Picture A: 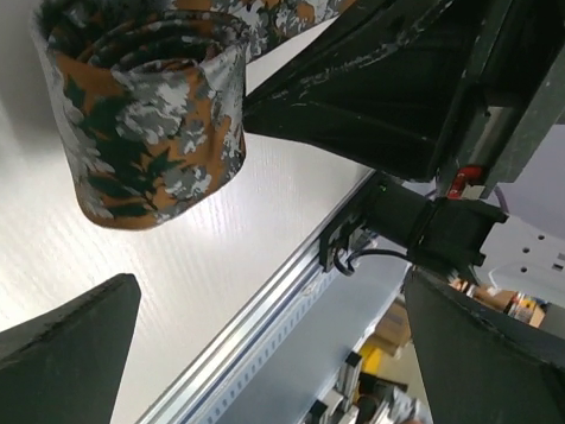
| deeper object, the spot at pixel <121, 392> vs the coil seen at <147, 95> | spot at pixel <121, 392> |
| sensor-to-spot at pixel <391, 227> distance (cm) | 50.8 |
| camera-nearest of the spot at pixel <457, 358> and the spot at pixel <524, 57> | spot at pixel <457, 358> |
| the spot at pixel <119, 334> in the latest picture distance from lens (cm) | 12.8 |
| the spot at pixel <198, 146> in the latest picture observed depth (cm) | 15.2 |
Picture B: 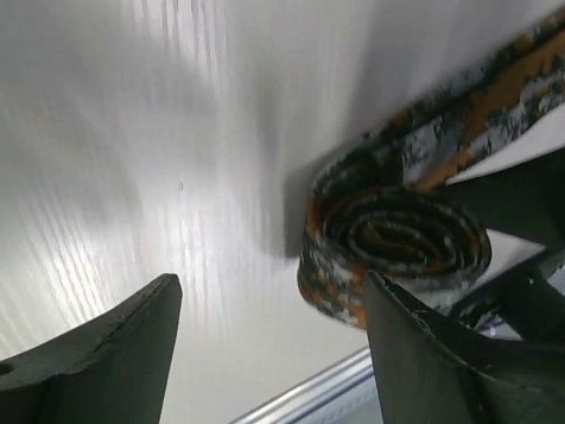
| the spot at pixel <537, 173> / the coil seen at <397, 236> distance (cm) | 6.8 |
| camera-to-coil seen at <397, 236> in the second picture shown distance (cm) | 21.0 |
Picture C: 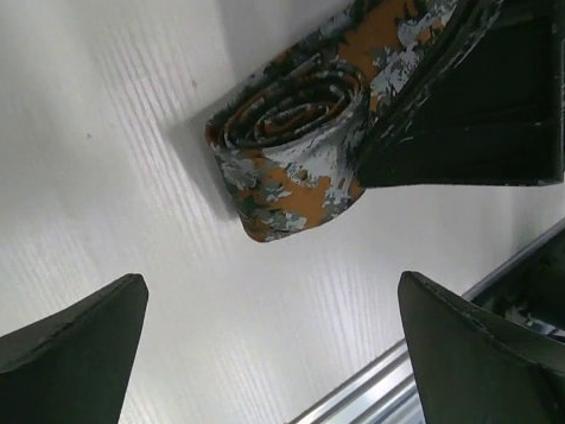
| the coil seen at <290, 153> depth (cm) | 20.1 |
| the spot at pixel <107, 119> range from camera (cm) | 20.1 |
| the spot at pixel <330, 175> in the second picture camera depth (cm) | 20.3 |
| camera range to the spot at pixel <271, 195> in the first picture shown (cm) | 34.8 |
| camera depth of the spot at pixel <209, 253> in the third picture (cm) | 25.0 |
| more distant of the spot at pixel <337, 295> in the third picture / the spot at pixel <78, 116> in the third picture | spot at pixel <337, 295> in the third picture |
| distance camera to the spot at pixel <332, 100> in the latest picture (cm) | 21.7 |
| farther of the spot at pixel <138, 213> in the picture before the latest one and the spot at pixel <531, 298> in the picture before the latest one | spot at pixel <531, 298> in the picture before the latest one |
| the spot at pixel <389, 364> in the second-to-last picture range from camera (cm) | 11.6 |
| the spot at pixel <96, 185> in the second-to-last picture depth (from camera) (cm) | 14.5 |
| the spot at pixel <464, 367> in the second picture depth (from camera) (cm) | 7.4 |
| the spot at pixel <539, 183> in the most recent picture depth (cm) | 17.7 |
